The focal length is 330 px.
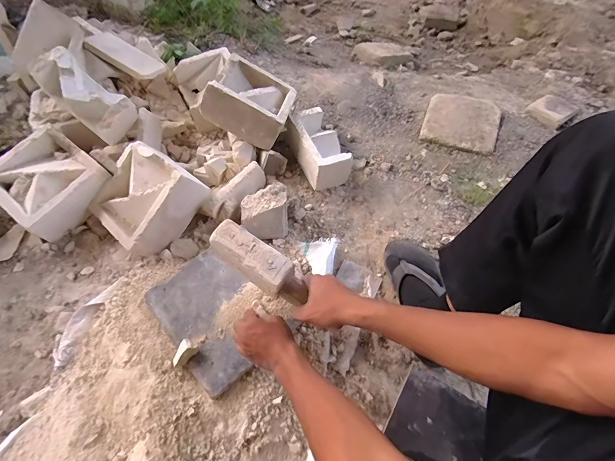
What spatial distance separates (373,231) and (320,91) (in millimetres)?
515

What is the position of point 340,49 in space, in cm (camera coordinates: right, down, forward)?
(15.5, -84.9, 155.1)

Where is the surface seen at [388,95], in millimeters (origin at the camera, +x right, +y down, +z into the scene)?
(274, -455, 1111)

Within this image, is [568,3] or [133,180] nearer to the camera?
[133,180]

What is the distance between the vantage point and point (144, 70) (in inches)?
36.68

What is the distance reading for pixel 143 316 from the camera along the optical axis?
63.4 centimetres

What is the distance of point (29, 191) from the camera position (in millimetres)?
731

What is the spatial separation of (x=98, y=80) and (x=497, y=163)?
1135mm

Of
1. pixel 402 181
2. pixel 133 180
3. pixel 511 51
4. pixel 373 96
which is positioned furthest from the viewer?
pixel 511 51

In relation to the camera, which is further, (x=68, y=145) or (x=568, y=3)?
(x=568, y=3)

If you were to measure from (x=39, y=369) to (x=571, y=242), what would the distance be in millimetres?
887

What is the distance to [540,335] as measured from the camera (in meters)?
0.345

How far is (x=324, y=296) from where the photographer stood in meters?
0.498

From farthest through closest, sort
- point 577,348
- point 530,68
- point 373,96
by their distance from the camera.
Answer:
1. point 530,68
2. point 373,96
3. point 577,348

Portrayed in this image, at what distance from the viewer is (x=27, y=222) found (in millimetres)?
697

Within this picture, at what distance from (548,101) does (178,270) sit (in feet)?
3.848

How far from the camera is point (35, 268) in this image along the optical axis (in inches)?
28.93

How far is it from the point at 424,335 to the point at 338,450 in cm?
16.9

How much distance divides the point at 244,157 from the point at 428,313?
60.8cm

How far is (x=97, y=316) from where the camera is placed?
659 millimetres

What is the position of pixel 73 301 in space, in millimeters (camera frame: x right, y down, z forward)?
(-491, 148, 690)

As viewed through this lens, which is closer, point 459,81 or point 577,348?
point 577,348

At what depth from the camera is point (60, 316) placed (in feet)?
2.147
